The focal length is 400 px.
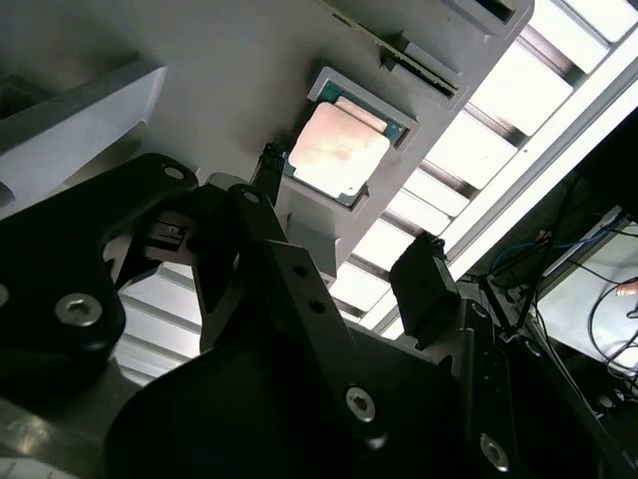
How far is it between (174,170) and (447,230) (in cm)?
19.7

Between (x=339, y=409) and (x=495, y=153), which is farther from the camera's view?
(x=495, y=153)

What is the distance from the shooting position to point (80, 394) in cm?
5.8

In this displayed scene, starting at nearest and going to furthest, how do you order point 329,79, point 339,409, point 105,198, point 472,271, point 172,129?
point 339,409 → point 105,198 → point 329,79 → point 172,129 → point 472,271

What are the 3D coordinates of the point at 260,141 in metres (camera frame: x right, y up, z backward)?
(-0.031, 0.053, -0.218)

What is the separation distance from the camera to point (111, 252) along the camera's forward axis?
80 mm

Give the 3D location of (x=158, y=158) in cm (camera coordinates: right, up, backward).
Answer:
(-4.3, 2.1, -10.6)

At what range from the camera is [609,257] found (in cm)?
113.4

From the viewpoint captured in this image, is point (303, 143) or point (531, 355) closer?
point (531, 355)

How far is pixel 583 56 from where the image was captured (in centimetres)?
20.0

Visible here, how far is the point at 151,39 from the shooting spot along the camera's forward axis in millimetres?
190

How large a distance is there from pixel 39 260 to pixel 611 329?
5.381ft

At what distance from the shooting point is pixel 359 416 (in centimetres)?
6.1

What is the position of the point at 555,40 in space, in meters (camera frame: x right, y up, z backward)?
(0.119, 0.099, -0.196)

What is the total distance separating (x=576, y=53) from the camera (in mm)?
199

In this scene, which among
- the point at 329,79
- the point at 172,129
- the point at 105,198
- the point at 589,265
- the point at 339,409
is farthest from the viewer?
the point at 589,265

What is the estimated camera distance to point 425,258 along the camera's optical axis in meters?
0.142

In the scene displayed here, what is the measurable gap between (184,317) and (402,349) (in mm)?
247

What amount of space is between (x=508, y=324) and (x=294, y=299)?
1.098 meters

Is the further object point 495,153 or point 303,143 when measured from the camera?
point 495,153

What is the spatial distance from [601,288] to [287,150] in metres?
1.341

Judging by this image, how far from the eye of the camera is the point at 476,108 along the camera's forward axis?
0.705ft
